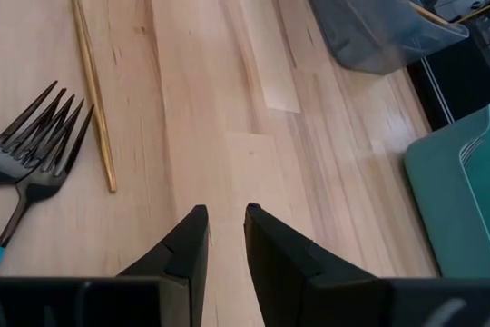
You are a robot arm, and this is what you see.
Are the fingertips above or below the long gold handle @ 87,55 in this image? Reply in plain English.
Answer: The fingertips appear below the long gold handle @ 87,55 in the image.
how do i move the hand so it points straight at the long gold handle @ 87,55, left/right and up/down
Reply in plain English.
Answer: Move 8.2 centimetres left and 5.5 centimetres up.
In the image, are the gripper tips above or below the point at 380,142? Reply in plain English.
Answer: The gripper tips appear below the point at 380,142 in the image.
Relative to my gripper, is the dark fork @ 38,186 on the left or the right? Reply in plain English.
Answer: The answer is left.
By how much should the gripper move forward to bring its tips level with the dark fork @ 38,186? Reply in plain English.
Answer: Roughly 3.3 centimetres.
